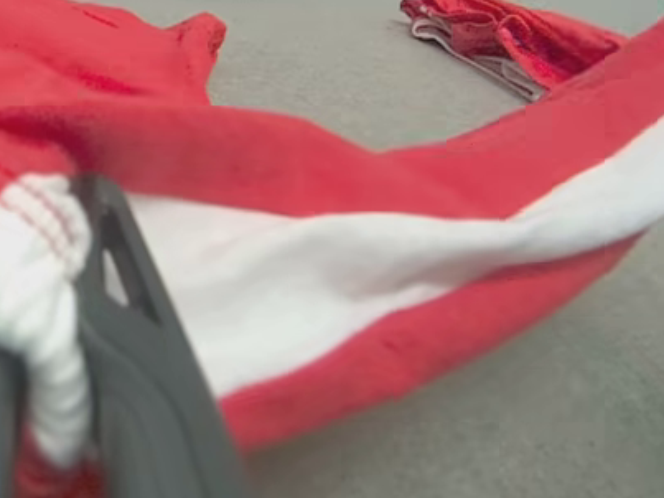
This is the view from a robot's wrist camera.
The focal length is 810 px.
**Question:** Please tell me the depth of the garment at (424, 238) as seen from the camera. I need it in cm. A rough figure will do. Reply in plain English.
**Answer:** That's 16 centimeters.

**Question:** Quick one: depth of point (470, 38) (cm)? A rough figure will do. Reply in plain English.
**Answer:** Somewhere near 55 centimeters.

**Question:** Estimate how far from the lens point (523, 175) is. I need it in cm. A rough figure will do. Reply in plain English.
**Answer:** Somewhere near 20 centimeters.

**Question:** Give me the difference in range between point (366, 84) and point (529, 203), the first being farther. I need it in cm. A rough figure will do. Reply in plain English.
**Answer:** Depth difference is 26 centimeters.

